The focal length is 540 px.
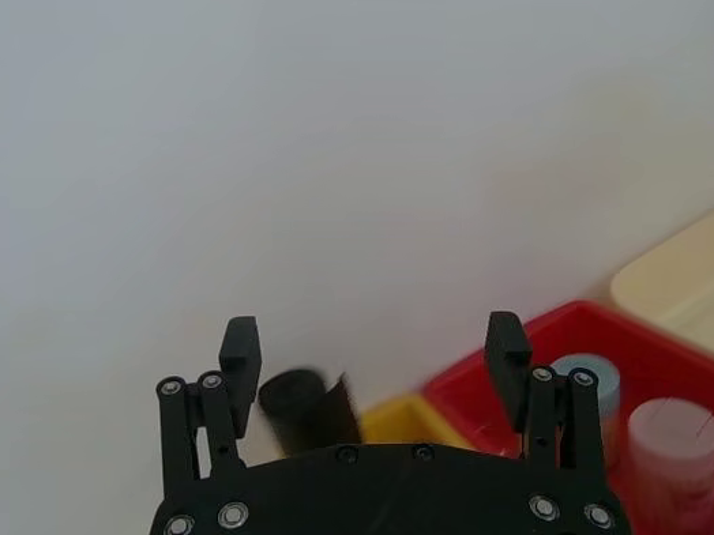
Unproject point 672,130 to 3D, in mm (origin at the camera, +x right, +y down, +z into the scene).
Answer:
(288, -126, 484)

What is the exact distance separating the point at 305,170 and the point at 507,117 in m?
0.168

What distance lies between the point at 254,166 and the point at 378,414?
0.692 feet

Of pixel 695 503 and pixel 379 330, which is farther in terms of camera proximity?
pixel 379 330

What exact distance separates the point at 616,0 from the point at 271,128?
293 mm

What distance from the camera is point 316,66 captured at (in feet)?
1.136

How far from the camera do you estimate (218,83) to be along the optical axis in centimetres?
32.6

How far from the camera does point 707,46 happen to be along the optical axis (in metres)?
0.472

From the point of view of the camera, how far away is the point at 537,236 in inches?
18.05

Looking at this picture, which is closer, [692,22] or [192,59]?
[192,59]

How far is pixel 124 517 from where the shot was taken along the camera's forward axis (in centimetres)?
35.7

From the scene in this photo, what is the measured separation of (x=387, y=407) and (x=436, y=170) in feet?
0.619

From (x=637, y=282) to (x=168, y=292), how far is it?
1.331 feet

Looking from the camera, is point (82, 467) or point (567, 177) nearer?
point (82, 467)

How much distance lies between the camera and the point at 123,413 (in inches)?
13.42

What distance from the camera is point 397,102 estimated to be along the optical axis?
1.232 ft

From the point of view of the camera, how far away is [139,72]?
306mm

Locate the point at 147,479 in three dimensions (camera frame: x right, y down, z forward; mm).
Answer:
(-140, 142, 359)

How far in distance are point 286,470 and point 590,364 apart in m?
0.331

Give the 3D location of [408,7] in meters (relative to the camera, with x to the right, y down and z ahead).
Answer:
(0.034, -0.173, 0.354)

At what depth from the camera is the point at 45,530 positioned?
33.3 cm
